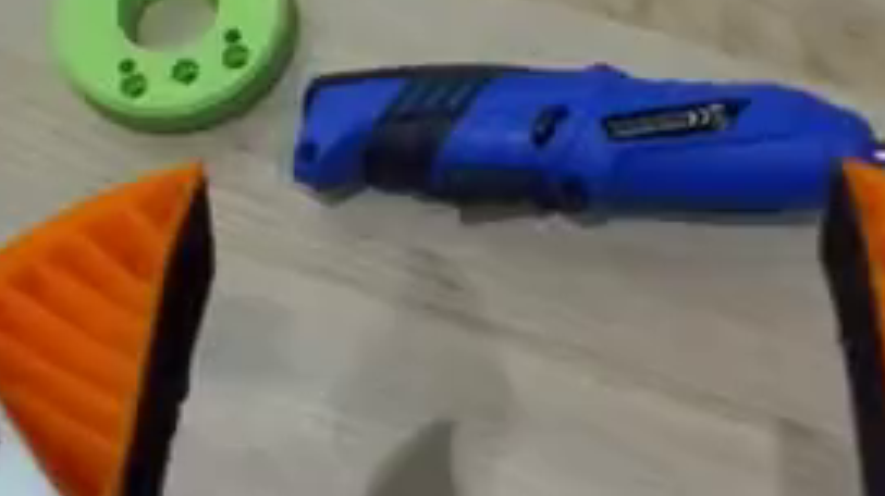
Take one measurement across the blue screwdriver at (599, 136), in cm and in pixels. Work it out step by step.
Physical size ~ 5.4 cm
Edge pixels: (599, 66), (599, 220)
Size in pixels = 220 - 66 = 154 px
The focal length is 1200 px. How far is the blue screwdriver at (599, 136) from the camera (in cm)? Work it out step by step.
Depth = focal length * physical size / size in pixels = 1200 * 5.4 / 154 = 42.1 cm
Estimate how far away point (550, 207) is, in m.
0.432
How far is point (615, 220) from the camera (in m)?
0.444
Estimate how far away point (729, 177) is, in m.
0.412
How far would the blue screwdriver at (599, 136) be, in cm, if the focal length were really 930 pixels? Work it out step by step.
Depth = focal length * physical size / size in pixels = 930 * 5.4 / 154 = 32.6 cm
